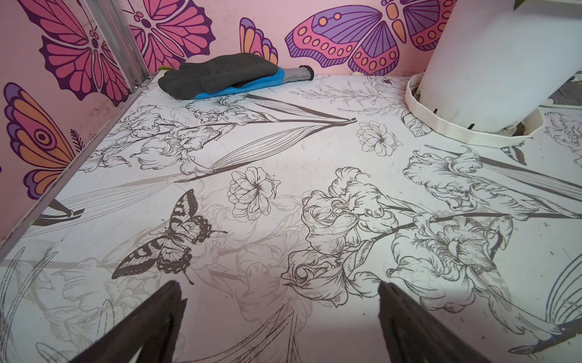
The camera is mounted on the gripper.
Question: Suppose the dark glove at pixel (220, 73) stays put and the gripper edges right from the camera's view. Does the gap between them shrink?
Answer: no

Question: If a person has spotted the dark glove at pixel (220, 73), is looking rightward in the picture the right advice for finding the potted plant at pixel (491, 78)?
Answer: yes

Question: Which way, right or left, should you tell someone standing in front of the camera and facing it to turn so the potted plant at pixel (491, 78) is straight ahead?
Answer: left

